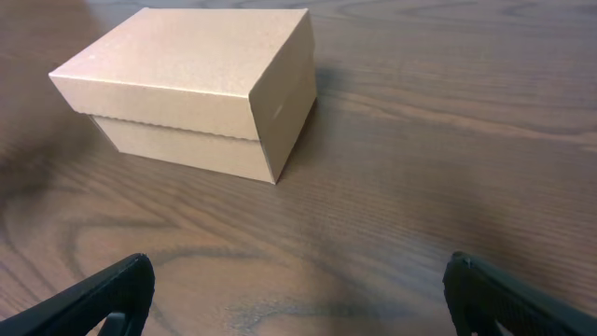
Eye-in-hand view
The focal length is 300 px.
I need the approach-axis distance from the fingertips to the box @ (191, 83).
149 mm.
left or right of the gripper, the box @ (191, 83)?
Left.
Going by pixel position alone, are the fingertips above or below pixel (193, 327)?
Above.
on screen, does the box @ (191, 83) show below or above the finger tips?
Above.
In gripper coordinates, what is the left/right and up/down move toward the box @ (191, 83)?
Left 75 mm, up 36 mm.
